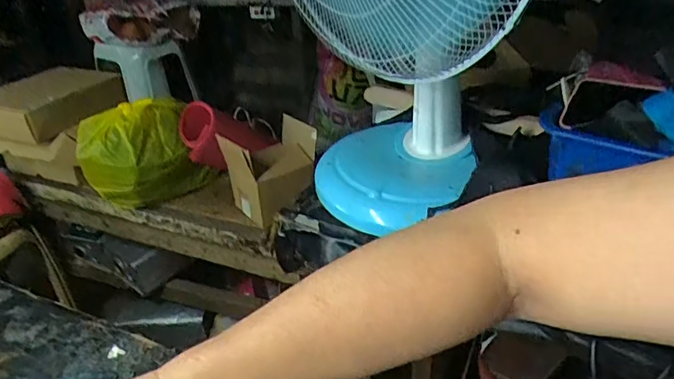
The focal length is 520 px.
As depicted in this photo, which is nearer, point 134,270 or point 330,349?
point 330,349

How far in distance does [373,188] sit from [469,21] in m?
0.274

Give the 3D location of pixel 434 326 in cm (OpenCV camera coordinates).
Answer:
(5.6, 7.9, 29.8)

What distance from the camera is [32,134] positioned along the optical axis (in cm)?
111.1

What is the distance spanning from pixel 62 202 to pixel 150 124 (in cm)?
39.5

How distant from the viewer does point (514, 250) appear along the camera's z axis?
0.940 feet

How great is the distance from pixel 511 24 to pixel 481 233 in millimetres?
257

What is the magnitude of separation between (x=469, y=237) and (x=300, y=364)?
4.81 inches

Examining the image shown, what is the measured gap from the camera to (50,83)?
1214 mm

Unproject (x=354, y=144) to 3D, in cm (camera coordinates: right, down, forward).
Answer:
(2.8, -7.1, 82.2)

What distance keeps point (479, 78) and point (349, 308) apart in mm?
658

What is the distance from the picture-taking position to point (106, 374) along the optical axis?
15.15 inches

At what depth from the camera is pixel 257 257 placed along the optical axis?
1045mm

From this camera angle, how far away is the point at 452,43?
49.0cm

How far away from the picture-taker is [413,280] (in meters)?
0.296

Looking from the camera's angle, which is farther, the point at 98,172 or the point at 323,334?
the point at 98,172

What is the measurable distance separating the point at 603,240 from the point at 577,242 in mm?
13

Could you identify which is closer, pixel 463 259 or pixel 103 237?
pixel 463 259

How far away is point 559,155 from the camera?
55.7 centimetres

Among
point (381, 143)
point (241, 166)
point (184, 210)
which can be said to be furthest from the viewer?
point (184, 210)

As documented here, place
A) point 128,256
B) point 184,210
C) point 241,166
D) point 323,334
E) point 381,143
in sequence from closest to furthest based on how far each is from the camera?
point 323,334 < point 381,143 < point 241,166 < point 184,210 < point 128,256

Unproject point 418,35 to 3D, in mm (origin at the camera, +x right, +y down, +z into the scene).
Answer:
(78, -149, 499)

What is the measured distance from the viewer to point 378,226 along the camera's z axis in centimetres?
65.8
